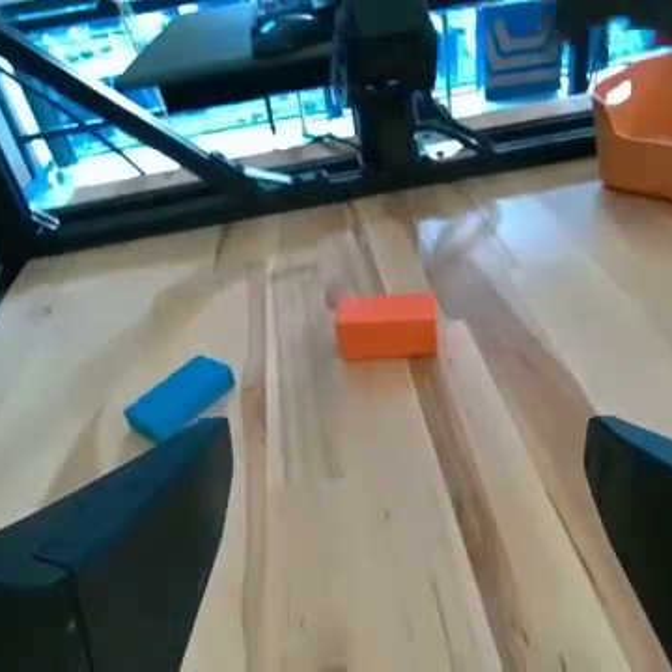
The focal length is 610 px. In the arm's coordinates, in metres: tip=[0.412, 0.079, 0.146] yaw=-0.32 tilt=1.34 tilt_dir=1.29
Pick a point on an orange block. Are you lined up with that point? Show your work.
Orange block: at (387, 325)
Spot straight below the gripper: below the picture
Error right in the picture: about -0.013 m
Error up in the picture: about 0.224 m
Picture right, in the arm's axes = (cos(yaw), sin(yaw)) = (cos(-0.32), sin(-0.32)) = (0.949, -0.315)
Picture up, in the arm's axes = (-sin(yaw), cos(yaw)) = (0.315, 0.949)
Move = error right * picture right + error up * picture up = -0.013 * (0.949, -0.315) + 0.224 * (0.315, 0.949) = (0.058, 0.217) m
New position = tip + move = (0.412, 0.079) + (0.058, 0.217) = (0.470, 0.296) m
Length of the move = sqrt(0.058^2 + 0.217^2) = 0.225 m
Lined up (within 0.02 m)? 0.225 >= 0.02, so no
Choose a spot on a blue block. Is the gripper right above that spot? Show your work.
Blue block: at (174, 402)
Spot straight below the gripper: below the picture
Error right in the picture: about -0.138 m
Error up in the picture: about 0.189 m
Picture right, in the arm's axes = (cos(yaw), sin(yaw)) = (cos(-0.32), sin(-0.32)) = (0.949, -0.315)
Picture up, in the arm's axes = (-sin(yaw), cos(yaw)) = (0.315, 0.949)
Move = error right * picture right + error up * picture up = -0.138 * (0.949, -0.315) + 0.189 * (0.315, 0.949) = (-0.071, 0.223) m
New position = tip + move = (0.412, 0.079) + (-0.071, 0.223) = (0.341, 0.302) m
Length of the move = sqrt((-0.071)^2 + 0.223^2) = 0.234 m
Lined up (within 0.02 m)? 0.234 >= 0.02, so no
